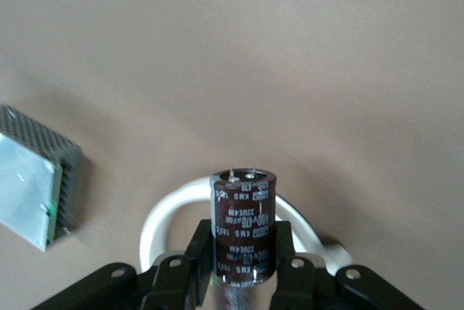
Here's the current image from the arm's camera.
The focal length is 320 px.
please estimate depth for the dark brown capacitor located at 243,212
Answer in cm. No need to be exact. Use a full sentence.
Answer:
The depth of the dark brown capacitor located at 243,212 is 13 centimetres.
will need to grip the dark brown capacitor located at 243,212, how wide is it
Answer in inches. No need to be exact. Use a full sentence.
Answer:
The width across the dark brown capacitor located at 243,212 works out to 1 inch.
